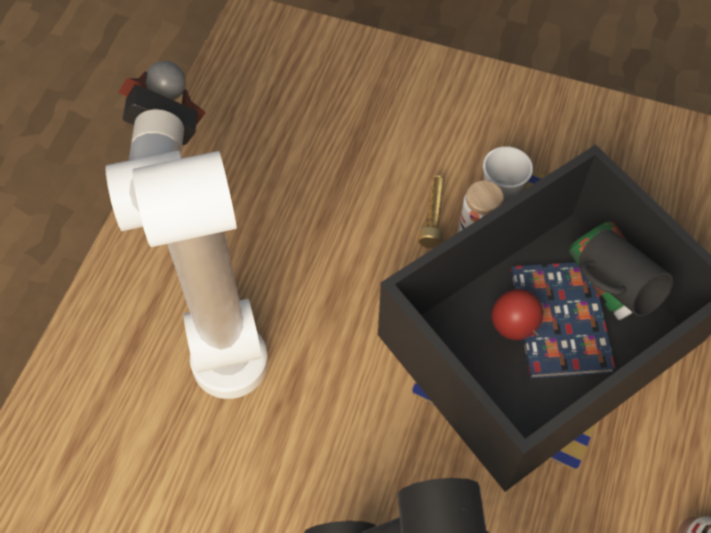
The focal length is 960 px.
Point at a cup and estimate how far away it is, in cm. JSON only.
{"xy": [507, 170], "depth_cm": 158.1}
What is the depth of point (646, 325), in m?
1.473
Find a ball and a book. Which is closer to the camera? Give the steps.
Ball: at (166, 79), depth ≈ 132.1 cm
Book: at (564, 322), depth ≈ 145.9 cm
Depths: 132.1 < 145.9
Closer to the camera: ball
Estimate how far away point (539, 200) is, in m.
1.422
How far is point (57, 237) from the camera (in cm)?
254.5
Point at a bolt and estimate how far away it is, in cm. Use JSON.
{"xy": [431, 229], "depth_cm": 151.7}
